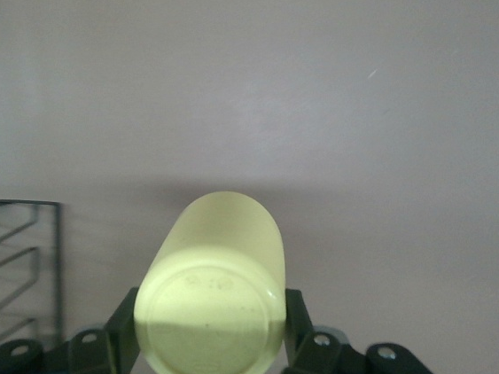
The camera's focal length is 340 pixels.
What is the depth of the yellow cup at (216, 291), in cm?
12.0
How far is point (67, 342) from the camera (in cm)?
11.1
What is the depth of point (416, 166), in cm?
38.4
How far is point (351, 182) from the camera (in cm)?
38.8
